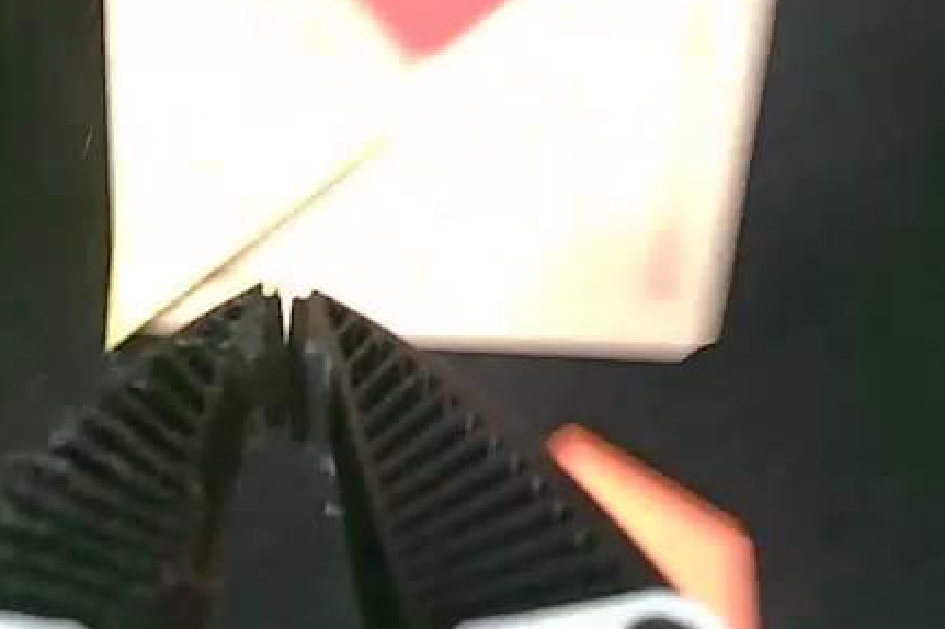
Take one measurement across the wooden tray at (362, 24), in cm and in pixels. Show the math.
True size ≈ 12.8 cm
Opposite edges: (105, 16), (767, 38)
Size in pixels = √((767 − 105)² + (38 − 16)²) = 662 px
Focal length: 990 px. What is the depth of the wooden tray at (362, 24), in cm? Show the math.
Distance from the camera = focal length × true size ÷ size in pixels = 990 × 12.8 ÷ 662 = 19.1 cm
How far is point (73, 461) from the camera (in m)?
0.097
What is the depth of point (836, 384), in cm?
22.4
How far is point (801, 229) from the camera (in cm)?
21.0
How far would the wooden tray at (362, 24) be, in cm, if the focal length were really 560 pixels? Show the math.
Distance from the camera = focal length × true size ÷ size in pixels = 560 × 12.8 ÷ 662 = 10.8 cm
